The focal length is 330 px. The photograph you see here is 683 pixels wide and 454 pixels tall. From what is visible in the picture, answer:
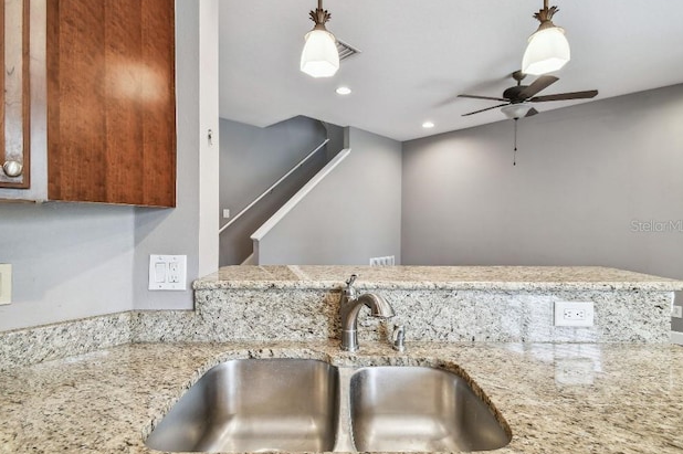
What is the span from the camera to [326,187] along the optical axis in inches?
174

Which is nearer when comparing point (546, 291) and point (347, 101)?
point (546, 291)

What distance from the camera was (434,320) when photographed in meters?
1.06

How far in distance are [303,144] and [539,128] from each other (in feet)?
11.4

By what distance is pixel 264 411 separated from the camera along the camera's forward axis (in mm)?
974

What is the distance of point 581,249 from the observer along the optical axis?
389cm

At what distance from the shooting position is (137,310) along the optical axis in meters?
1.07

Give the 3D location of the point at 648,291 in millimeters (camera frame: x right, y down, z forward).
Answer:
(973, 203, 1031)

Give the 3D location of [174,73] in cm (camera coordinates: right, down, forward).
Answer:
(-53, -49, 103)

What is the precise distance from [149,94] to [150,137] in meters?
0.12

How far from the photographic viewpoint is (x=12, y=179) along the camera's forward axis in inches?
24.4

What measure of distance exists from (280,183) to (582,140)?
13.4 ft

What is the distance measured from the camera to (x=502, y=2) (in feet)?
6.51

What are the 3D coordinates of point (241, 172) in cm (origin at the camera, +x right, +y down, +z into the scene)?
(-144, -78, 470)

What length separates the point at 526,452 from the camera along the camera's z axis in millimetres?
546

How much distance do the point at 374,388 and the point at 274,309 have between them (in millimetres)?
391

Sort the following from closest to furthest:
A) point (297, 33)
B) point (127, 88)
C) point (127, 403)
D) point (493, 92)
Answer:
point (127, 403)
point (127, 88)
point (297, 33)
point (493, 92)

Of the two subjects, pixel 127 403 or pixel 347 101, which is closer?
pixel 127 403

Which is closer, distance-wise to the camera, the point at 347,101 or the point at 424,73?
the point at 424,73

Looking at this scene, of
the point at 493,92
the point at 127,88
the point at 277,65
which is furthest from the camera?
the point at 493,92

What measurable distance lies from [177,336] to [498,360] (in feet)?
3.24

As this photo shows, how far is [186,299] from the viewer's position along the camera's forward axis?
1075mm

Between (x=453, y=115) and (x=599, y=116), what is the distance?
1.62 metres
